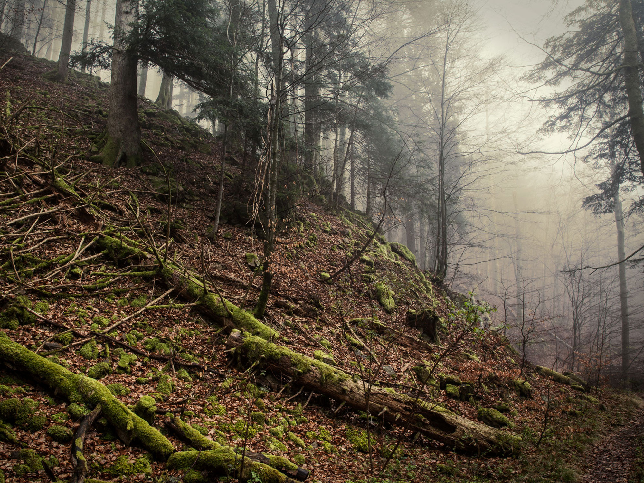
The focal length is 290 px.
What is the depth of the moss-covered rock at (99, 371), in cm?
364.5
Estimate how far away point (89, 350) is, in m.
3.826
